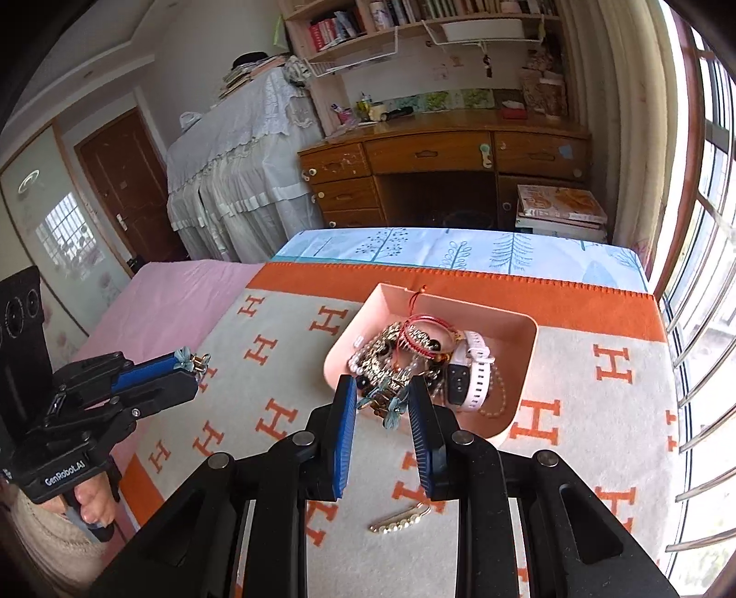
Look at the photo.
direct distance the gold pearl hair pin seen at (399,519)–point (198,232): 256.8 cm.
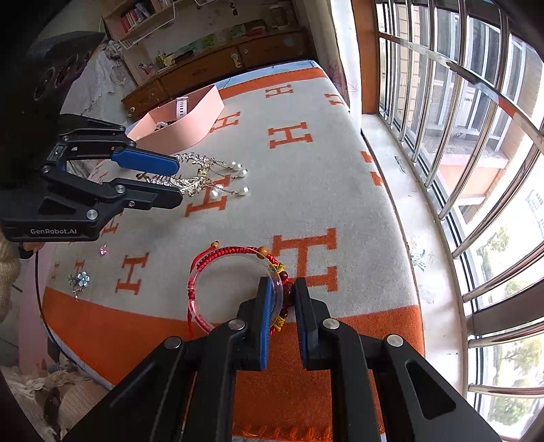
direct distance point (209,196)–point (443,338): 61.1 cm.
